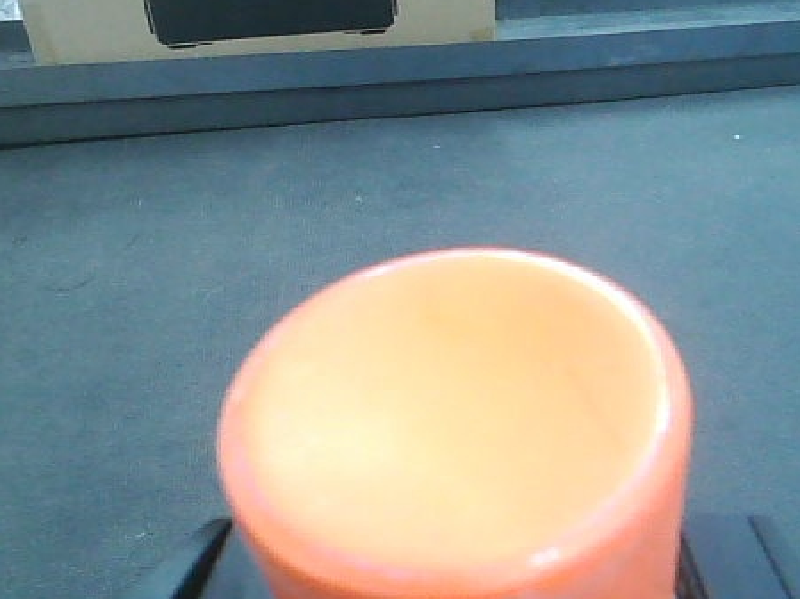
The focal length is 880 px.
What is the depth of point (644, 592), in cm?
8.5
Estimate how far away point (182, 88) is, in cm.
86.1
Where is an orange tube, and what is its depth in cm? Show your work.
Position in the image: (464, 471)
Edge pixels: (234, 518), (681, 518)
Size in pixels = 681 - 234 = 447 px
Real size ≈ 4.3 cm
Distance from the camera = focal length × real size / size in pixels = 880 × 4.3 / 447 = 8.5 cm
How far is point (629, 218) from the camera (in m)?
0.775
